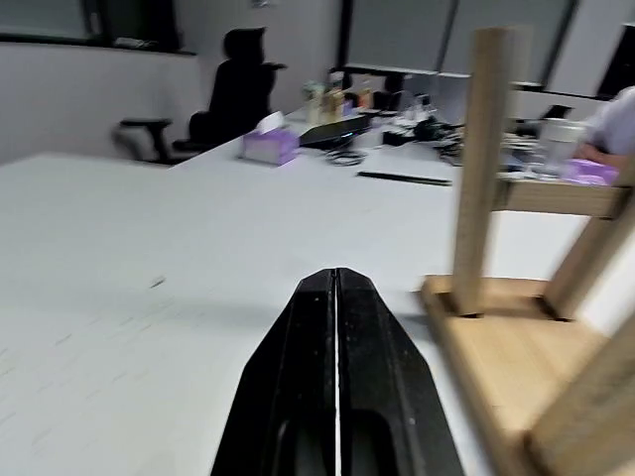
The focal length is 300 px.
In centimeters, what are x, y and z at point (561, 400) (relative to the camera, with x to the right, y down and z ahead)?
(12.6, 7.7, 16.3)

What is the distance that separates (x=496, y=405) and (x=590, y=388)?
64 mm

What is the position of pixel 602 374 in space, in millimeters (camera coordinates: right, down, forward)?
(130, 55, 141)

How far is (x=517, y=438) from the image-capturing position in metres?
0.180

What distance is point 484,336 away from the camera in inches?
9.83

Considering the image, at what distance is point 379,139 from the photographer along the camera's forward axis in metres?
0.963

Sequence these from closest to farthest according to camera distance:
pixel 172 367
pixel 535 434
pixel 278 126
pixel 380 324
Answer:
pixel 380 324 → pixel 535 434 → pixel 172 367 → pixel 278 126

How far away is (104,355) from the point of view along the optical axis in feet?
0.758

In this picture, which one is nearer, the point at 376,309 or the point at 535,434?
the point at 376,309

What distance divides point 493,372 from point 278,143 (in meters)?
0.623

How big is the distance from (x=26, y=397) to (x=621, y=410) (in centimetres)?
34.0

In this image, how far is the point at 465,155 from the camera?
22.7 cm

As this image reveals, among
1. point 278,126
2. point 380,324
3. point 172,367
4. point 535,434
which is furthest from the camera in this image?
point 278,126

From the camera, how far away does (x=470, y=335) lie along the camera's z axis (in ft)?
0.819

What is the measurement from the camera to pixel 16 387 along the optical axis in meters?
0.202

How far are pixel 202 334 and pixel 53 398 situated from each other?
0.328 feet

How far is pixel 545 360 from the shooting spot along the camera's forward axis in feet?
0.766

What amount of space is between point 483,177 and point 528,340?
0.141 meters

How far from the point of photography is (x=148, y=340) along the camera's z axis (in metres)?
0.247

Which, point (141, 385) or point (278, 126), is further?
point (278, 126)

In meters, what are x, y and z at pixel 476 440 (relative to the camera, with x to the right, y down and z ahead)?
(0.098, 0.120, 0.198)

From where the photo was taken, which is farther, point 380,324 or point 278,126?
point 278,126

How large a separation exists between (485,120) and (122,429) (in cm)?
30.8
